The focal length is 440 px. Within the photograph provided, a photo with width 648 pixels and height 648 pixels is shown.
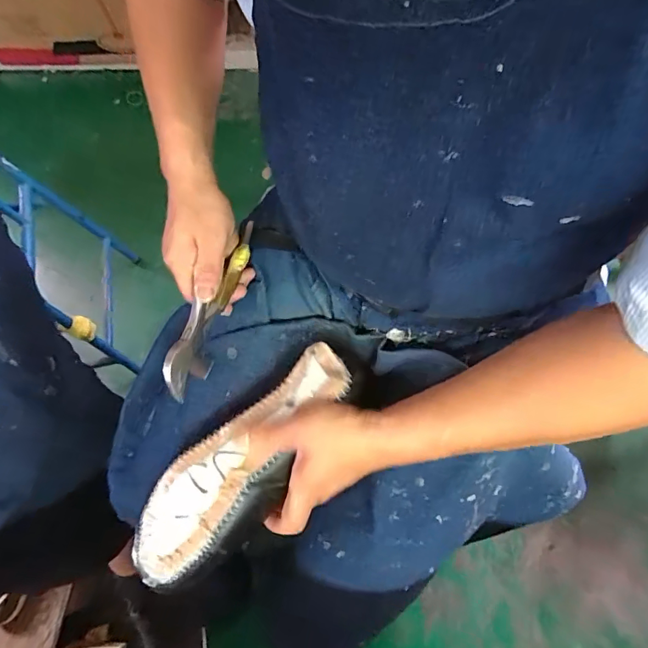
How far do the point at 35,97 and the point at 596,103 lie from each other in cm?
144.6

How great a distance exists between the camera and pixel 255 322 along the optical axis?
1.440 ft

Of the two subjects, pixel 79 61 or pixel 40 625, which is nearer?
pixel 40 625

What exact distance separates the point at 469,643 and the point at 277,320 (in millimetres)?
742

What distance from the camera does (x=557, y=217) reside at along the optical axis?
0.262 m

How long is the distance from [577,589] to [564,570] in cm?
3.8

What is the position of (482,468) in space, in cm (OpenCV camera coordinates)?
(13.9, 12.7, 38.6)

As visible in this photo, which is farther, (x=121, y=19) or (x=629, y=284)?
(x=121, y=19)

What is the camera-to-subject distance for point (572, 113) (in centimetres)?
19.5

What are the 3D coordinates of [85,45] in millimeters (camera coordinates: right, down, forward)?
(-590, -688, 1092)

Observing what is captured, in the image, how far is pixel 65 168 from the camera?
1.170 metres

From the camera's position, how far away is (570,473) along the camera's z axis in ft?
1.453

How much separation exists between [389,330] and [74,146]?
45.36 inches

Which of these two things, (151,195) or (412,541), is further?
(151,195)

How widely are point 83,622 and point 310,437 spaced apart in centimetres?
76.2

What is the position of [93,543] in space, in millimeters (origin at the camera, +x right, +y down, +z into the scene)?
(-447, 427, 858)

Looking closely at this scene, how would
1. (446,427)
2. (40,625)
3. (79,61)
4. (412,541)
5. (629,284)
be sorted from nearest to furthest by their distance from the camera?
(629,284) < (446,427) < (412,541) < (40,625) < (79,61)

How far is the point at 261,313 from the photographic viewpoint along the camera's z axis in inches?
17.30

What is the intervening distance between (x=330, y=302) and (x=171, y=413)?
192 mm

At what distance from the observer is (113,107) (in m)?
1.183

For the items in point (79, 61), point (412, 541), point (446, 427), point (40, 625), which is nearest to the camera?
point (446, 427)

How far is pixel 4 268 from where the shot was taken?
0.534 meters

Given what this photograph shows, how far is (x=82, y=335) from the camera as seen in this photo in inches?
30.32
